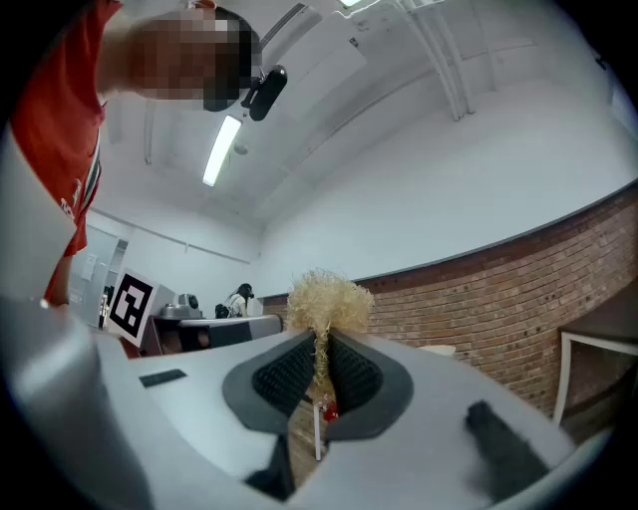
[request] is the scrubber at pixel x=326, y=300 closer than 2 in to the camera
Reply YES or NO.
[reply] NO
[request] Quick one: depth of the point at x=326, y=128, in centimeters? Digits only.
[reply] 168.3
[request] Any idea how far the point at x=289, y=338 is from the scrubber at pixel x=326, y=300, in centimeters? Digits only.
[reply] 3.6
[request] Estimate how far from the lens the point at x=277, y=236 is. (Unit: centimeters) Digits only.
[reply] 285.2
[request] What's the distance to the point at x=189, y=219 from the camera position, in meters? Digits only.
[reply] 2.302
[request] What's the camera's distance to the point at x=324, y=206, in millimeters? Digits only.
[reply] 2092
